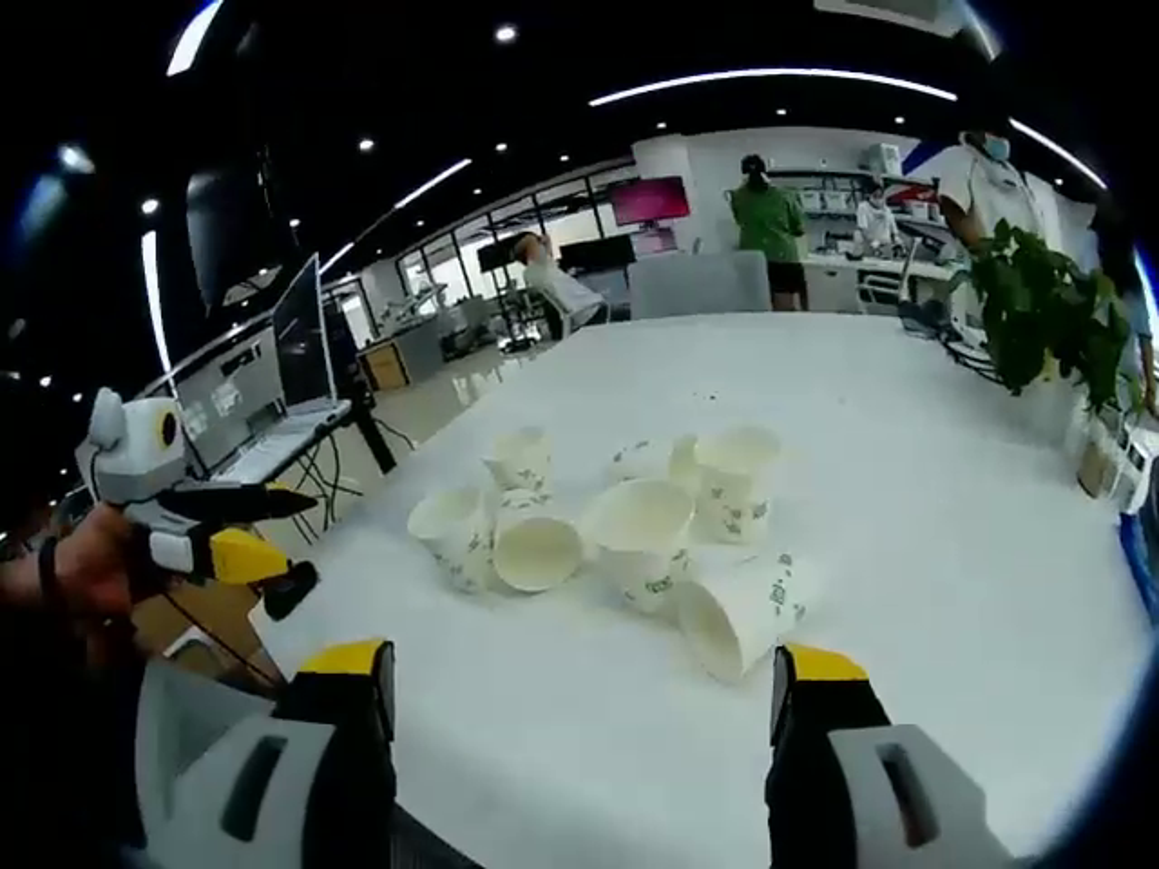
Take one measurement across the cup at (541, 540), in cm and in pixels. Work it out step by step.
True size ~ 7.2 cm
Edges: (495, 540), (580, 540)
Size in pixels = 580 - 495 = 85 px
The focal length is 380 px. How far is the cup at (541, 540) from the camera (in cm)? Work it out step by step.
Depth = focal length * true size / size in pixels = 380 * 7.2 / 85 = 32.2 cm
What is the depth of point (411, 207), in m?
4.134
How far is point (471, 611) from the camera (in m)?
0.313
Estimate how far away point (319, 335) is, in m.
0.437
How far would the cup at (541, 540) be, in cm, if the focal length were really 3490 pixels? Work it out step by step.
Depth = focal length * true size / size in pixels = 3490 * 7.2 / 85 = 295.6 cm
